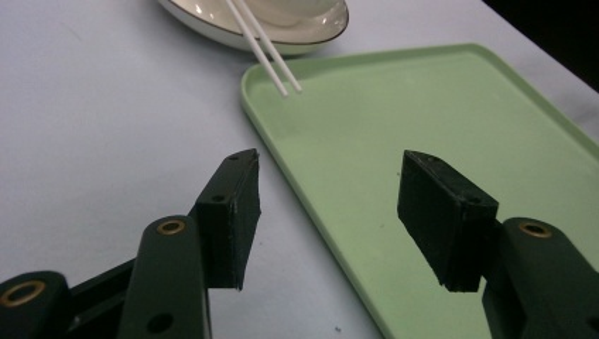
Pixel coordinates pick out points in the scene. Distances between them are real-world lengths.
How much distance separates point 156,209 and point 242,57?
0.472 ft

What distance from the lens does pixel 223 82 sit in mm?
223

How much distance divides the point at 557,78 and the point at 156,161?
1.917ft

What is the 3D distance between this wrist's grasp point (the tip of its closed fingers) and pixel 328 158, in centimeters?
10.1

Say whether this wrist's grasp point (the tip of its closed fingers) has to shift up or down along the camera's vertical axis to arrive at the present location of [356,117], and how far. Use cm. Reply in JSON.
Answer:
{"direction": "up", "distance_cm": 4.4}

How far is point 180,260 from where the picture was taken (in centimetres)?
6.0

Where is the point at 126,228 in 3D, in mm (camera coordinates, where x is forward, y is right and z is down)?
(148, -84, 28)

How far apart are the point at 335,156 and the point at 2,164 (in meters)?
0.181

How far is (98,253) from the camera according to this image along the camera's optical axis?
0.138 metres

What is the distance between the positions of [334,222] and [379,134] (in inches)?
3.77

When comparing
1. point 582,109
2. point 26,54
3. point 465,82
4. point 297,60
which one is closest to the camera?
point 26,54

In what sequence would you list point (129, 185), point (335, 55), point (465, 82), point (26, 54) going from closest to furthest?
point (129, 185), point (26, 54), point (335, 55), point (465, 82)

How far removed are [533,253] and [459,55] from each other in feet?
1.311

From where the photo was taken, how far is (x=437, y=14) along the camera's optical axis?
456 millimetres

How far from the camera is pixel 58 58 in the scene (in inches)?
7.40

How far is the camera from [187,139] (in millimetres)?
186

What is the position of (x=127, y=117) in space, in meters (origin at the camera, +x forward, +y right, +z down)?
(0.181, -0.102, -0.031)

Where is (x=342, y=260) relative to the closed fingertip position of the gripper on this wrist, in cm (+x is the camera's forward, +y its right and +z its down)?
(5.4, 1.3, 4.7)

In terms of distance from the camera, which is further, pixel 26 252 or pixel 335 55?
pixel 335 55

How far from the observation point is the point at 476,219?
0.073 meters

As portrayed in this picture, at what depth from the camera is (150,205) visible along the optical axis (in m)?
0.157

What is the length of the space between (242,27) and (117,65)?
0.282ft

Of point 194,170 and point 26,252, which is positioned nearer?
point 26,252

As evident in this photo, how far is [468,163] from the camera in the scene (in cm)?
26.6

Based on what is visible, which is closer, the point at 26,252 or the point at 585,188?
the point at 26,252

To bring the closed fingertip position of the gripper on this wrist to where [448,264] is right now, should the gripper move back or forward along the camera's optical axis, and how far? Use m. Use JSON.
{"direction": "back", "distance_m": 0.034}

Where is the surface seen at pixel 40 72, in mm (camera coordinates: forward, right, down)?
(179, -152, -57)
